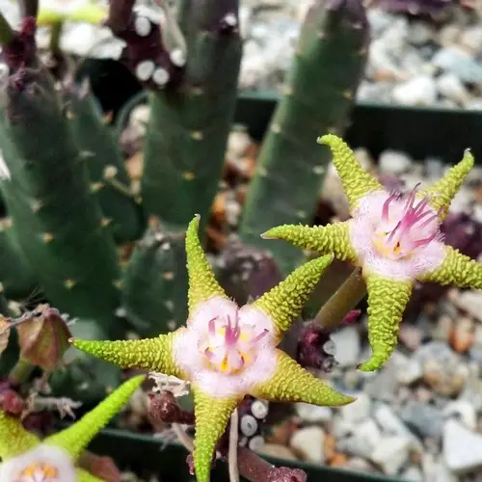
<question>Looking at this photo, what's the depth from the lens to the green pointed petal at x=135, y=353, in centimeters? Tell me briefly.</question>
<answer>The depth is 13.8 cm.</answer>
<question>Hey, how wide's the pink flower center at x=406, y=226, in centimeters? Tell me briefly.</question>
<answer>Maybe 1.0 cm.</answer>
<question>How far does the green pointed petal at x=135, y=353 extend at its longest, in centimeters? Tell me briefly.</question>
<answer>About 1.3 cm, I think.</answer>
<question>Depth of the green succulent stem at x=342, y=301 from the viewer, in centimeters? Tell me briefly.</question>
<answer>Roughly 15.3 cm.</answer>
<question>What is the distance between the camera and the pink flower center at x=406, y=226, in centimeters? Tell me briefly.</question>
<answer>It's 14.3 cm away.</answer>
